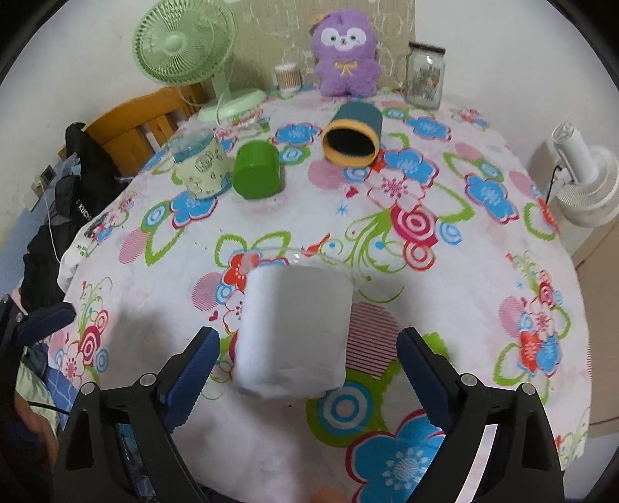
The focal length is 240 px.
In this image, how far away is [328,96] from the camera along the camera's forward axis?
16.18 inches

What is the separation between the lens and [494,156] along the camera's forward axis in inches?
10.26

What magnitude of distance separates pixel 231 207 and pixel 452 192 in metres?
0.251

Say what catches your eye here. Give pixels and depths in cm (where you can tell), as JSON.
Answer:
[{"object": "white cup", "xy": [294, 329], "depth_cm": 11.0}, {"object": "green fan", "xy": [186, 43]}, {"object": "purple plush", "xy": [346, 50]}, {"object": "green cup", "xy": [257, 174], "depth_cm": 22.3}, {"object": "flowered tablecloth", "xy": [445, 271], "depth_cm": 17.8}, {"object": "glass jar", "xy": [426, 76]}]

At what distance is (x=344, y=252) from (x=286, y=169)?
142 mm

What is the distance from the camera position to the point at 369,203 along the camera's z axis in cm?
22.8

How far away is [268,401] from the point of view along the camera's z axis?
0.145 metres

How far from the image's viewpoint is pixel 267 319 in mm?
113

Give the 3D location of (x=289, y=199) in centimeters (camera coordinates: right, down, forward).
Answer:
(-1.9, -6.9, 24.6)

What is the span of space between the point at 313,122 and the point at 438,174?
0.219 metres

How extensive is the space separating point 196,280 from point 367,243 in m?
0.160

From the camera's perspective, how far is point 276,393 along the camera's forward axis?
3.94 inches

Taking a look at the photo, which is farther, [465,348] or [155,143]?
[155,143]

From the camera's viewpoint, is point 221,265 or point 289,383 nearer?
point 289,383

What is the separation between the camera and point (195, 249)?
0.228 m

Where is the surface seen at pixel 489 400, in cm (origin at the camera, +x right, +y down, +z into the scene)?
(6.0, 4.5, 5.1)

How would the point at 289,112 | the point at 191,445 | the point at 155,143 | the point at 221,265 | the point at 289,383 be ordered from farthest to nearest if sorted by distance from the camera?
1. the point at 155,143
2. the point at 289,112
3. the point at 221,265
4. the point at 191,445
5. the point at 289,383

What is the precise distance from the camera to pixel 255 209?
24.5 cm
